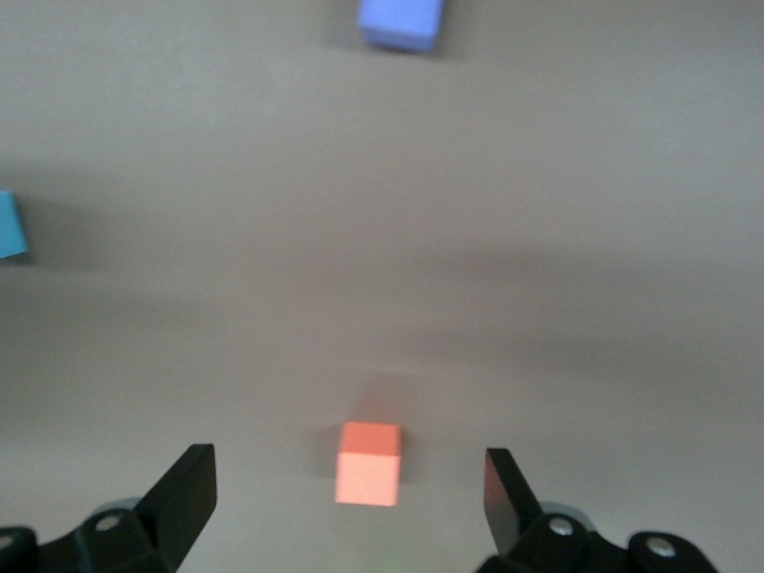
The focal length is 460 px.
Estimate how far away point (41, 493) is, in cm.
56.8
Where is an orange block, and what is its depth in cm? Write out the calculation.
Location: (370, 447)
Opposite edges: (365, 504), (371, 423)
Span in pixels = sqrt((371 - 365)^2 + (504 - 423)^2) = 81 px
Actual span ≈ 8.5 cm
Depth = focal length * actual span / span in pixels = 460 * 8.5 / 81 = 48.3 cm
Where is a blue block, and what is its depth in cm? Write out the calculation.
Location: (399, 24)
Opposite edges: (358, 26), (438, 26)
Span in pixels = 438 - 358 = 80 px
Actual span ≈ 6.3 cm
Depth = focal length * actual span / span in pixels = 460 * 6.3 / 80 = 36.2 cm
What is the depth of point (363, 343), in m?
0.505
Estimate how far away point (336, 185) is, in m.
0.455
